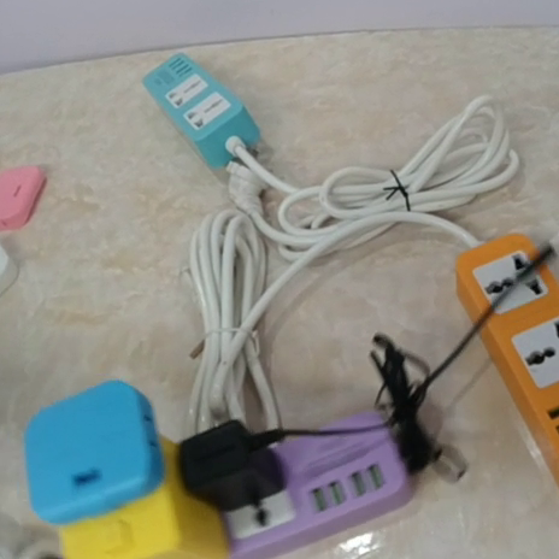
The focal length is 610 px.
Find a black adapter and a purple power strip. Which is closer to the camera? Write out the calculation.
Black adapter: pixel (230, 471), depth ≈ 26.8 cm
Purple power strip: pixel (327, 469), depth ≈ 31.2 cm
Comparison: 26.8 < 31.2
Answer: black adapter
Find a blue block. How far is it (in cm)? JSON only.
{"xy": [94, 451], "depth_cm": 25.3}
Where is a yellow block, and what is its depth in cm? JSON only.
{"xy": [169, 523], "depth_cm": 25.1}
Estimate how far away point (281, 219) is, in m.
0.422
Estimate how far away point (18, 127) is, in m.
0.617
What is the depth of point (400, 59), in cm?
53.2
